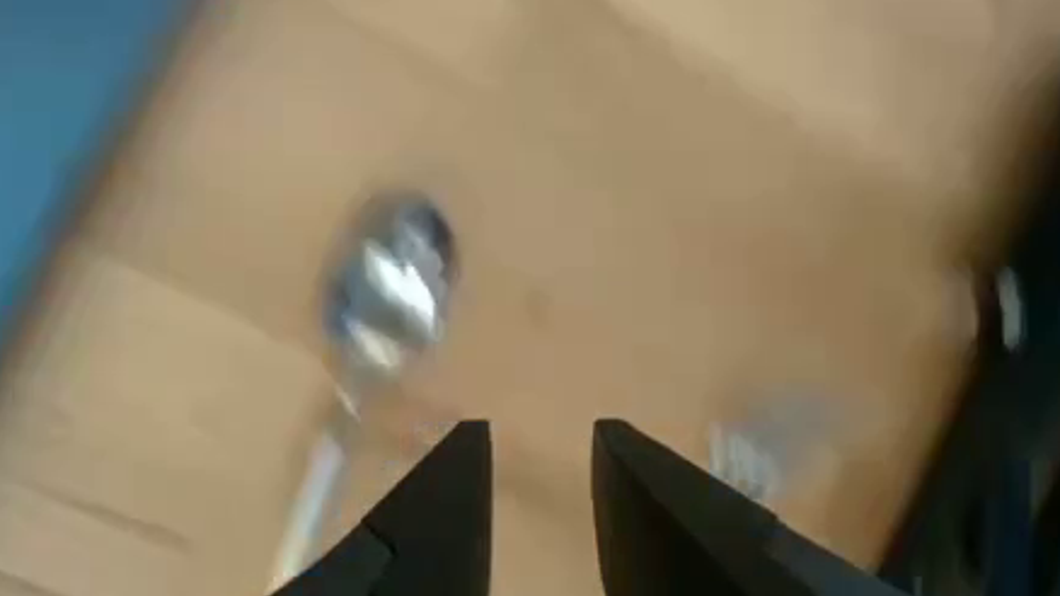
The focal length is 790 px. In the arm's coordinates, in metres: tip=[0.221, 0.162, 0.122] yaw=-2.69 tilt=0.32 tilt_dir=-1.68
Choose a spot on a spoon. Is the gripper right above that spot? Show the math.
Spoon: at (388, 294)
Going straight down, the gripper lands at: (431, 335)
Offset right in the image ≈ -0.014 m
Offset up in the image ≈ 0.013 m
Image right, in the arm's axes = (cos(yaw), sin(yaw)) = (cos(-2.69), sin(-2.69)) = (-0.900, -0.436)
Image up, in the arm's axes = (-sin(yaw), cos(yaw)) = (0.436, -0.900)
Move = offset right × image right + offset up × image up = -0.014 × (-0.900, -0.436) + 0.013 × (0.436, -0.900) = (0.018, -0.006) m
Target = tip + move = (0.221, 0.162) + (0.018, -0.006) = (0.239, 0.156) m
Distance to move = √(0.018² + (-0.006)²) = 0.019 m
Lined up (within 0.02 m)? 0.019 < 0.02, so yes
